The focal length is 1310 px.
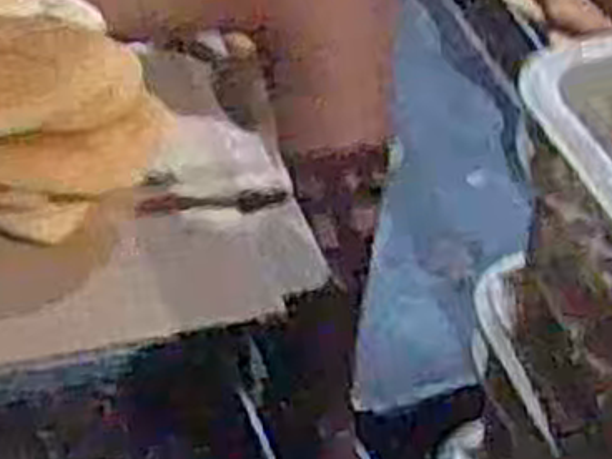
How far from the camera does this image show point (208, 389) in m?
0.76

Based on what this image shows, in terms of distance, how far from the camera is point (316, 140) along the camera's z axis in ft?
3.21

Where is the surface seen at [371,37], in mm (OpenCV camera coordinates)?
(48, -141, 963)

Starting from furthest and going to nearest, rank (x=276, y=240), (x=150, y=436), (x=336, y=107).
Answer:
(x=336, y=107) > (x=276, y=240) > (x=150, y=436)

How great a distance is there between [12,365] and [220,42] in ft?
1.12

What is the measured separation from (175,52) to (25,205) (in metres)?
0.25

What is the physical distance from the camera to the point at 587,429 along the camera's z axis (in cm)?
58.4

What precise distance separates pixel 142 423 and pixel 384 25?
37.9cm

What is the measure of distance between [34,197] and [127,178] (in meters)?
0.06

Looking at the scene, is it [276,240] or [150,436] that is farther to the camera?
[276,240]

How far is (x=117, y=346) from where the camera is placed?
2.516 ft

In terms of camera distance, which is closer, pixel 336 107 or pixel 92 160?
pixel 92 160

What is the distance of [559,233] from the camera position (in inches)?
22.91

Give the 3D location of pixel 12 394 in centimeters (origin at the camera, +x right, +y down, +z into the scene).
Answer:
(-16.6, 9.3, 74.2)

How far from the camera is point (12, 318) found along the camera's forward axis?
0.77 meters

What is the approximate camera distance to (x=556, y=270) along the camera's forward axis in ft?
1.93

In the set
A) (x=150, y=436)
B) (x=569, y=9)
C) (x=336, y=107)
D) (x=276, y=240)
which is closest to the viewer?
(x=150, y=436)

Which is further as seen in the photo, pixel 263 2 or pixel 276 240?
pixel 263 2

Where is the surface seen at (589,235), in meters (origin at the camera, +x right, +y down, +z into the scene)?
(0.119, 0.002, 0.557)

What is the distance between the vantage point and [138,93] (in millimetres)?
818

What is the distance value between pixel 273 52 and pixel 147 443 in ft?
1.16

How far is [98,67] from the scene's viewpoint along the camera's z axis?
0.79 m

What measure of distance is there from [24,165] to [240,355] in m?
0.17
